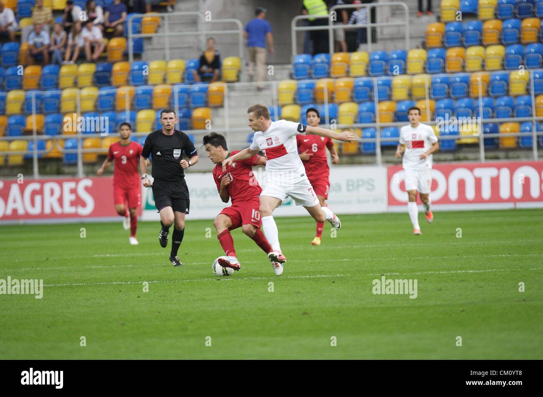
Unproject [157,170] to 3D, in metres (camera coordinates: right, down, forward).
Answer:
(-1.70, -0.41, 11.16)

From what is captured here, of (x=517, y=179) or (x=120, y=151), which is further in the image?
(x=517, y=179)

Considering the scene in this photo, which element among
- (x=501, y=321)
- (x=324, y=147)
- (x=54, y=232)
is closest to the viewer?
(x=501, y=321)

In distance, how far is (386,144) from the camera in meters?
21.9

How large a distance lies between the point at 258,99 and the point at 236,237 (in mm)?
8557

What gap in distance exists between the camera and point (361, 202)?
20875 mm

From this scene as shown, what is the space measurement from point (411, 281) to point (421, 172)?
726 cm

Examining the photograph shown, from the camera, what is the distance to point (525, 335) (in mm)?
5734

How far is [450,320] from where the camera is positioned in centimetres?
630

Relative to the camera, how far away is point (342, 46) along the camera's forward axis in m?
25.3

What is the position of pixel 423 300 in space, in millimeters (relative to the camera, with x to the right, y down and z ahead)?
(1474, 987, 7273)

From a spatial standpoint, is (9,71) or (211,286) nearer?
(211,286)

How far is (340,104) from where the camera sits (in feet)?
75.1

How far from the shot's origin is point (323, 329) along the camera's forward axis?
243 inches

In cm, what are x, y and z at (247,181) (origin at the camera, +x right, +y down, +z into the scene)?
(-31, -22, 961)

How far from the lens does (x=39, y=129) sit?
25031 millimetres

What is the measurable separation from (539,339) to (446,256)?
531cm

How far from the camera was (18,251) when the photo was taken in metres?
14.5

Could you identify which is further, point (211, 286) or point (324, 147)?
point (324, 147)

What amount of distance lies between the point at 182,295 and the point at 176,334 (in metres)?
1.99

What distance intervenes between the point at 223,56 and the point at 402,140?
1347 cm
